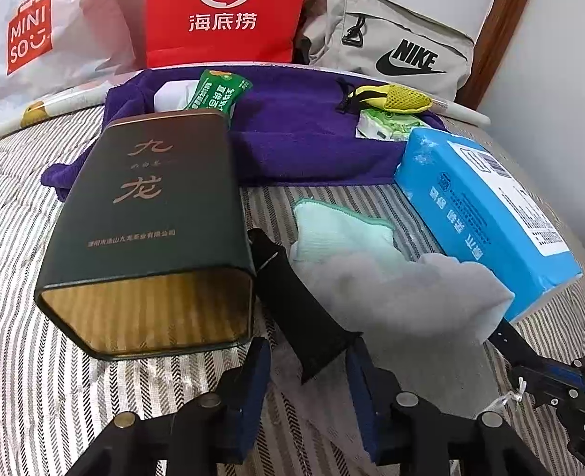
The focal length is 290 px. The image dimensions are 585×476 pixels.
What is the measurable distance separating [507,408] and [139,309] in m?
0.200

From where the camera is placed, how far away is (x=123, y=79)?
0.278 m

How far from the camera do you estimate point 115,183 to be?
0.322 ft

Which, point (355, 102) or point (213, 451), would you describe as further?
point (355, 102)

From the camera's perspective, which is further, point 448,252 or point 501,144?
point 501,144

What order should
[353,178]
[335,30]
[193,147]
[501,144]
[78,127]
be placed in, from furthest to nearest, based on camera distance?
1. [501,144]
2. [335,30]
3. [78,127]
4. [353,178]
5. [193,147]

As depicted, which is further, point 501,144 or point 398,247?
point 501,144

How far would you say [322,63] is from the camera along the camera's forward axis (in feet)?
1.332

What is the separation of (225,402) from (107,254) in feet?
0.187

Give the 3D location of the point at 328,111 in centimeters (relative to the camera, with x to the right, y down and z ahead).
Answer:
(4.1, -15.0, 31.7)

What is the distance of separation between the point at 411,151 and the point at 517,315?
0.473ft

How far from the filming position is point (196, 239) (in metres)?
0.085

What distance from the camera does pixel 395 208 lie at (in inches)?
8.56

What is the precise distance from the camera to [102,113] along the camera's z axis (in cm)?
27.7

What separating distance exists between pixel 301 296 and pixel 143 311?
0.216 ft

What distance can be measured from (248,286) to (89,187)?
7.9 centimetres

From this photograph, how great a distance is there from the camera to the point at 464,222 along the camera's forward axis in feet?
0.542

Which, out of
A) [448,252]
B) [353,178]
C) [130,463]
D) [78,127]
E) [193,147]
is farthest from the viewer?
[78,127]

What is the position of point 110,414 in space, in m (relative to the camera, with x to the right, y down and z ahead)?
(-0.084, 0.075, 0.092)

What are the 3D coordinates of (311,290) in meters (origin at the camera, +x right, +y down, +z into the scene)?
(0.008, 0.023, 0.126)

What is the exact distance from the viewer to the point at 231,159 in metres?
0.124

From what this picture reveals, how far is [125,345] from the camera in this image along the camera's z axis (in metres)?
0.102

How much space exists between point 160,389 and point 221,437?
0.061m
